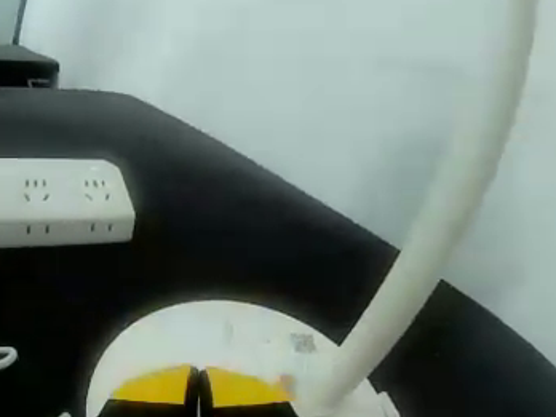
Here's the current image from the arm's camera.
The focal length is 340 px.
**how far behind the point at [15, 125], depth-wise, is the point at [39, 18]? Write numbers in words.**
nine hundred forty-five millimetres

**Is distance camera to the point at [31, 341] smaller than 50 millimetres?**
nope

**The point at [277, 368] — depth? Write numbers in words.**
one hundred fifty-four millimetres

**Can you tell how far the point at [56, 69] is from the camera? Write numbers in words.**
one thousand seventy-five millimetres

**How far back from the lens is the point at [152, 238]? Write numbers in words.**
two hundred thirty-seven millimetres

